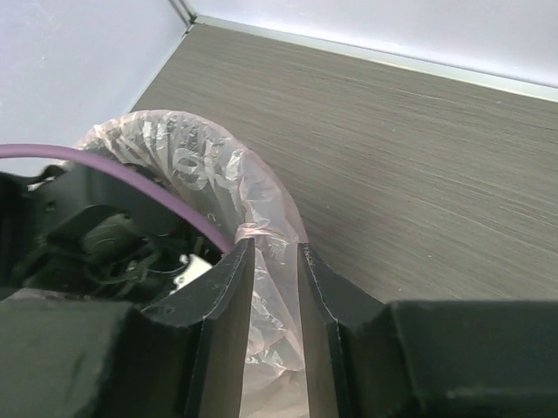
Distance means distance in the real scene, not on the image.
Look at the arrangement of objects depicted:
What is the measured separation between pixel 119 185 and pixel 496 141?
1.550 feet

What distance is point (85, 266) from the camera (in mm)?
236

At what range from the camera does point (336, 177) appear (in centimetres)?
52.1

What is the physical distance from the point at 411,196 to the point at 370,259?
4.19 inches

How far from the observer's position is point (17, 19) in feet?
1.941

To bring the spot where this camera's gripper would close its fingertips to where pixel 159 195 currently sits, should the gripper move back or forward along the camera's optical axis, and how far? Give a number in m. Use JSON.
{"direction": "forward", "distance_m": 0.074}

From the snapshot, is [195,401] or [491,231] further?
[491,231]

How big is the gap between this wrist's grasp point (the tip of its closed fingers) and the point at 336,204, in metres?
0.367

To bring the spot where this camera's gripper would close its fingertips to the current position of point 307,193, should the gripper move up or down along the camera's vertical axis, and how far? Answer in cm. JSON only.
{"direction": "up", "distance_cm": 4.1}

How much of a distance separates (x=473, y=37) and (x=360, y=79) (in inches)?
6.72

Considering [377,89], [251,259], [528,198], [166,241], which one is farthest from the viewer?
[377,89]

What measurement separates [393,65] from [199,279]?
571 millimetres

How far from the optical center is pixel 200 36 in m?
0.770

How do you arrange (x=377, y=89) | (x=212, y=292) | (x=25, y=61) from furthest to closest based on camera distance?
1. (x=25, y=61)
2. (x=377, y=89)
3. (x=212, y=292)

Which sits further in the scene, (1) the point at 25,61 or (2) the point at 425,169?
(1) the point at 25,61

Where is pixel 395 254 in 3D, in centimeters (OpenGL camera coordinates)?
(15.2, -6.1, -45.0)

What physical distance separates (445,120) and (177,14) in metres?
0.678

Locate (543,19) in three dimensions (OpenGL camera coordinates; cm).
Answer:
(31.5, 22.6, -40.5)

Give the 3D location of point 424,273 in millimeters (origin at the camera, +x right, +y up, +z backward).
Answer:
(182, -83, -430)

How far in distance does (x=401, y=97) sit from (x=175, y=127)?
0.400 meters

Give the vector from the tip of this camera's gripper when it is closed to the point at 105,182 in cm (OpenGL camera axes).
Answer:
(-10.5, 3.4, -5.9)

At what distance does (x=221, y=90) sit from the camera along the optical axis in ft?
2.226

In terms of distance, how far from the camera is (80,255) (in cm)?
22.8

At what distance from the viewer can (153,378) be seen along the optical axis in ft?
0.147

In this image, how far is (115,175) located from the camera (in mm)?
210

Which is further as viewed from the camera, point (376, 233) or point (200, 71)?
point (200, 71)

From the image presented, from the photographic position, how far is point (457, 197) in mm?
450
